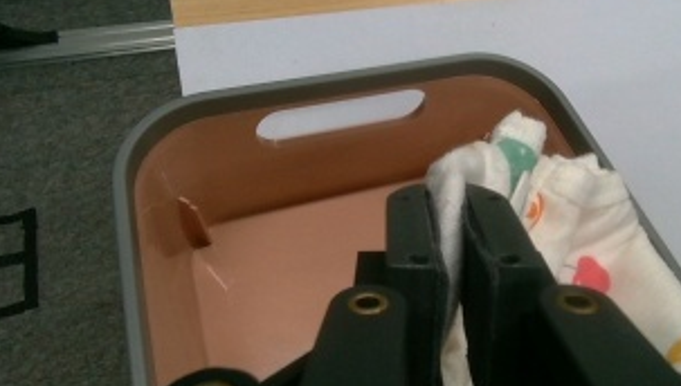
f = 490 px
* **distance from camera to the spot at (500, 19):** 380 millimeters
* **depth of the pink plastic bin at pixel (255, 254):** 263 millimeters
* **the spot at (302, 216) camera depth:** 276 millimeters
* **the spot at (358, 326) depth estimate:** 66 millimeters
* **foreground pick, the spot at (153, 138) vs the spot at (580, 182):** The spot at (580, 182)
* **range the spot at (580, 182) to the pink plastic bin at pixel (255, 254):** 174 millimeters
* **lens-to-spot at (117, 335) distance:** 851 millimeters
